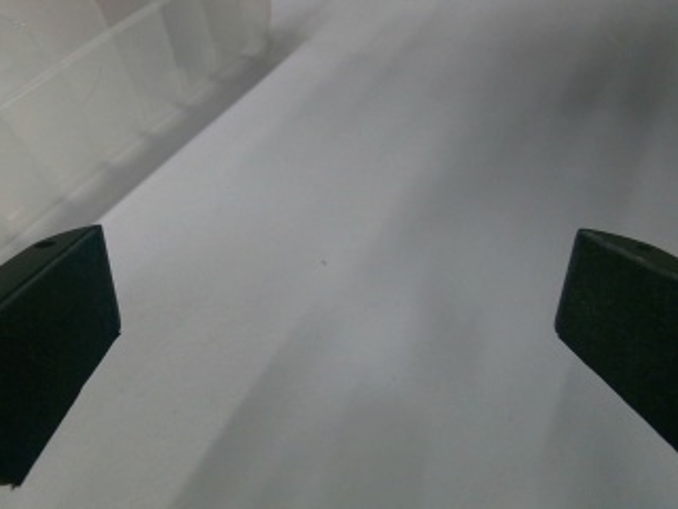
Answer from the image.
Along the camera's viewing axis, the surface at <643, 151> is 18.8 cm out.
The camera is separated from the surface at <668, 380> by 6.9 cm.
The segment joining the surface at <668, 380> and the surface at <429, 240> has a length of 10.0 cm.
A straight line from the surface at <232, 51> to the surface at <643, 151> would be 19.1 cm long.
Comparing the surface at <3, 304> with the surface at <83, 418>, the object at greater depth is the surface at <83, 418>.
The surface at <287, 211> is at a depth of 17.6 cm.
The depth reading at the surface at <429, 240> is 16.5 cm.
